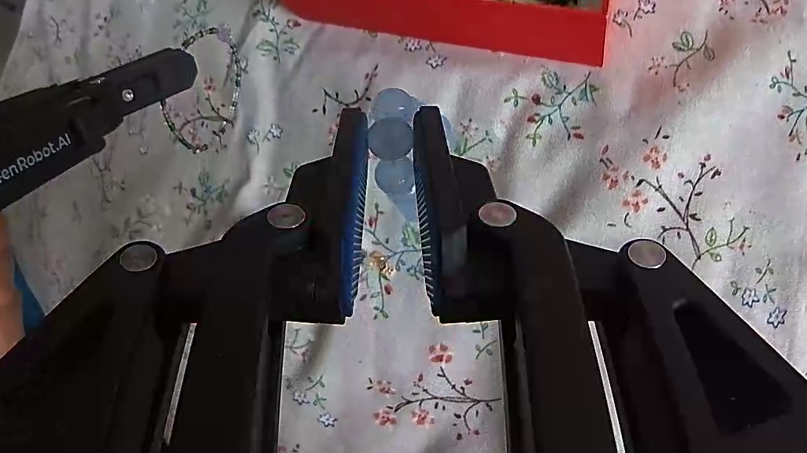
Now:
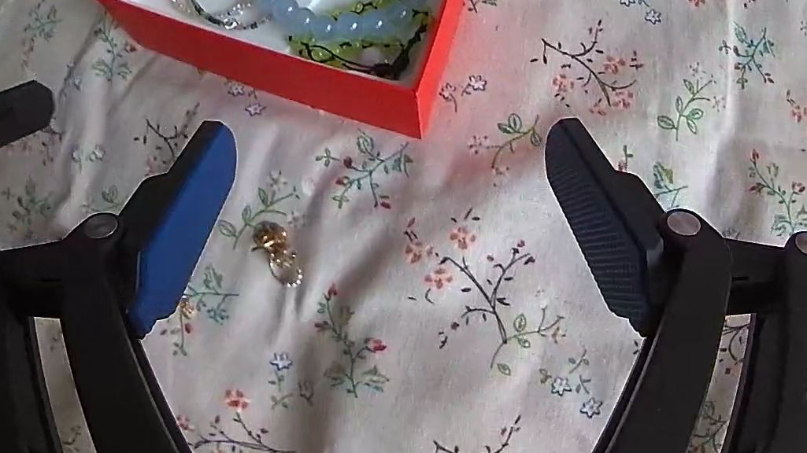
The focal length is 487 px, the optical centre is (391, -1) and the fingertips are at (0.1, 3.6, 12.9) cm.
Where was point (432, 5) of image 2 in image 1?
out of view
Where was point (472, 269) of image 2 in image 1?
[666, 188]
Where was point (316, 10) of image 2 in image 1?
out of view
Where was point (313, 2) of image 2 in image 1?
out of view
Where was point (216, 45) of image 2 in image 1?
[389, 2]
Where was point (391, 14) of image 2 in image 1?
out of view
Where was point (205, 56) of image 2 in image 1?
[378, 16]
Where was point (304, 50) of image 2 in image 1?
out of view
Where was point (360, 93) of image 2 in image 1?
[543, 27]
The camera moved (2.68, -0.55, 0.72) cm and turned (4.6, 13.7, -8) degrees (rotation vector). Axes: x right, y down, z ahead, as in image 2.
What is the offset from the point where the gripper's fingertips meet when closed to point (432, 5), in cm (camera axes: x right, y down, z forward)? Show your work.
Same point in image 1: out of view, so can't triangulate
Estimated depth ≈ 21.2 cm
Right of the camera = (x - centre x) · depth / focal length = (432 - 391) · 21.2 / 487 = 1.8 cm
Down from the camera = (y - centre y) · depth / focal length = (5 - (-1)) · 21.2 / 487 = 0.3 cm
Offset = (right, down, depth) - fingertips = (1.8, 0.3, 21.2) - (0.1, 3.6, 12.9) = (1.7, -3.3, 8.3) cm
If I closed now, would that point be between the fingertips? no
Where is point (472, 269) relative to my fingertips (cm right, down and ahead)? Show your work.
Same point in image 1: (666, 188)
Lens distortion: too large to triangulate
Estimated depth ≈ 18.0 cm
Right of the camera ≈ 3.4 cm
Down from the camera ≈ 11.4 cm
Offset = (right, down, depth) - fingertips = (3.4, 11.4, 18.0) - (0.1, 3.6, 12.9) = (3.3, 7.8, 5.1) cm
If I closed now, would that point be between the fingertips? no
